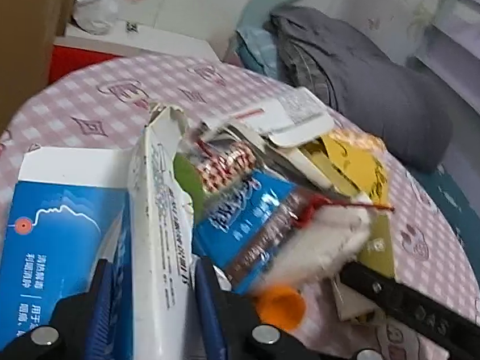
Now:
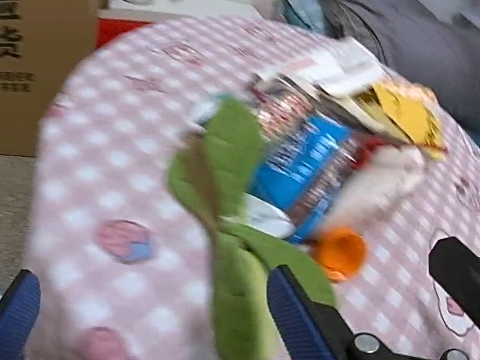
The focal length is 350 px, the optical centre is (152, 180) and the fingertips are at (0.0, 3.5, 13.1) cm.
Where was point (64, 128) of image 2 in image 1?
[4, 169]
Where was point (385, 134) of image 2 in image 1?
[331, 191]
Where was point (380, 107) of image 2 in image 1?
[327, 157]
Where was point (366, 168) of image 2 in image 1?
[309, 227]
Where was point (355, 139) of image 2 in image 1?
[299, 195]
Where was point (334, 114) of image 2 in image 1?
[279, 167]
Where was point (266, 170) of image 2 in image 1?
[206, 226]
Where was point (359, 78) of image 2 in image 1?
[308, 128]
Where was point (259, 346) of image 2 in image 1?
out of view
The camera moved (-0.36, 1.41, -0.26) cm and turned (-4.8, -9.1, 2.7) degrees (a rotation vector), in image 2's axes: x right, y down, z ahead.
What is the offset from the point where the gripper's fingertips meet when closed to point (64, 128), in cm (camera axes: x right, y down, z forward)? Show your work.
Same point in image 1: (4, 169)
Lens distortion: too large to triangulate
Estimated depth ≈ 23.9 cm
Right of the camera ≈ -6.2 cm
Down from the camera ≈ -3.7 cm
Offset = (right, down, depth) - fingertips = (-6.2, -3.7, 23.9) - (0.0, 3.5, 13.1) = (-6.2, -7.2, 10.8) cm
Between the fingers? no
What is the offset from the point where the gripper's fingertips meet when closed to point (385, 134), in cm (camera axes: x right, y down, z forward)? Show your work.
Same point in image 1: (331, 191)
Lens distortion: too large to triangulate
Estimated depth ≈ 20.1 cm
Right of the camera ≈ 16.2 cm
Down from the camera ≈ -3.2 cm
Offset = (right, down, depth) - fingertips = (16.2, -3.2, 20.1) - (0.0, 3.5, 13.1) = (16.2, -6.7, 7.0) cm
Between the fingers? no
